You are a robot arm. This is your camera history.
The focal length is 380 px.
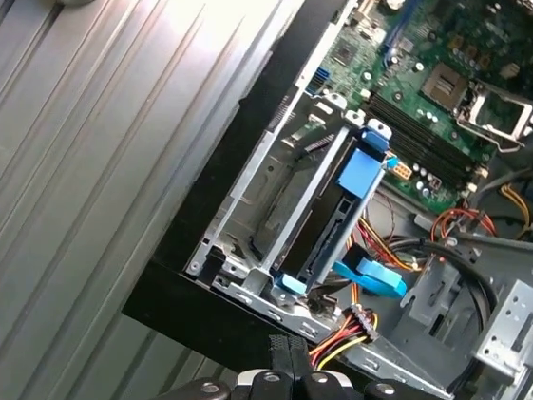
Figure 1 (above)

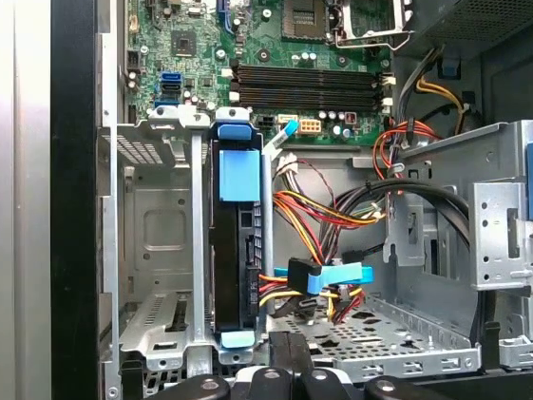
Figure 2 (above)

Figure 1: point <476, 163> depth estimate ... 39.2 cm
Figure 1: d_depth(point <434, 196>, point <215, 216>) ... 18.3 cm
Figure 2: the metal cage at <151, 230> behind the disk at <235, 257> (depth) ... 13.7 cm
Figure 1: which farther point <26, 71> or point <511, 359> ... Point <26, 71>
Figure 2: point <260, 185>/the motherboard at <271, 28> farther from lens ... The motherboard at <271, 28>
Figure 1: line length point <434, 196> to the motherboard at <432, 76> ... 12.5 cm
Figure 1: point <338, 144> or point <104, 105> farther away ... Point <104, 105>
